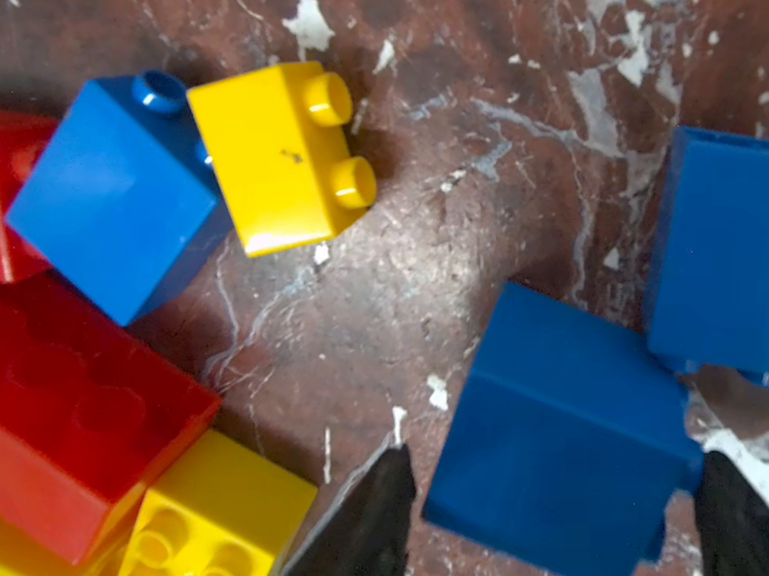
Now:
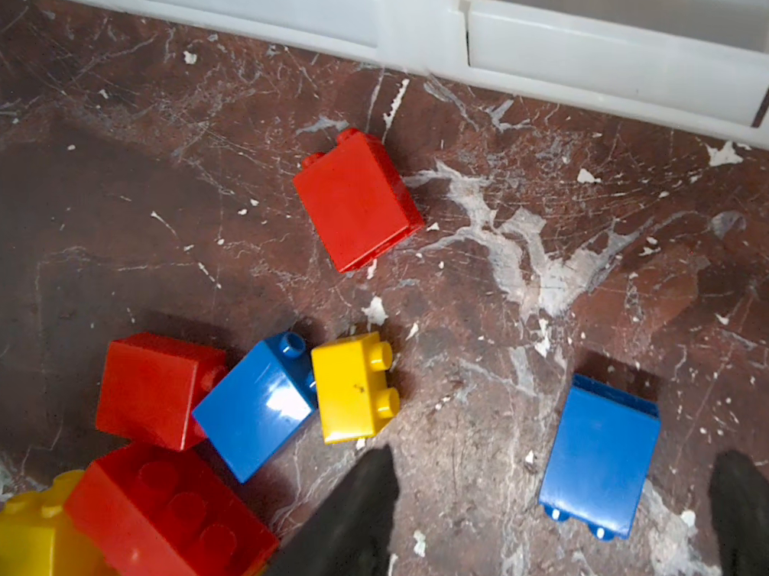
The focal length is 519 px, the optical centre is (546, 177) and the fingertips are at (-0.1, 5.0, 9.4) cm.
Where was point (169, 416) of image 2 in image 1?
out of view
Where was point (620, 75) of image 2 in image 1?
out of view
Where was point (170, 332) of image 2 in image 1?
out of view
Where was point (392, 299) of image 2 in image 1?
out of view
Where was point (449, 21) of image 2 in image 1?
out of view
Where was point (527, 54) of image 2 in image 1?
out of view
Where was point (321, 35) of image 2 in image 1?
out of view
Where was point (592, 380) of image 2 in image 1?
[721, 132]
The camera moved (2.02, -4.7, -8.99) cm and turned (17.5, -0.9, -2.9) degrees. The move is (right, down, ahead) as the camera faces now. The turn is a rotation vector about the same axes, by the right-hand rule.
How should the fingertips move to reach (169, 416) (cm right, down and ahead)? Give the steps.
Same point in image 1: out of view, so can't triangulate
Depth ≈ 19.3 cm
Right of the camera ≈ -14.0 cm
Down from the camera ≈ 8.3 cm
From the fingertips = (right, down, depth) − fingertips = (-14.0, 8.3, 19.3) − (-0.1, 5.0, 9.4) = (-13.9, 3.3, 9.9) cm
Between the fingers? no
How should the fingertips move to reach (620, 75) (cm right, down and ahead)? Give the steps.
Same point in image 1: out of view, so can't triangulate
Depth ≈ 15.5 cm
Right of the camera = (x − centre x) × depth / focal length = (620 − 546) × 15.5 / 519 = 2.2 cm
Down from the camera = (y − centre y) × depth / focal length = (75 − 177) × 15.5 / 519 = -3.0 cm
From the fingertips = (right, down, depth) − fingertips = (2.2, -3.0, 15.5) − (-0.1, 5.0, 9.4) = (2.3, -8.0, 6.1) cm
Between the fingers? no
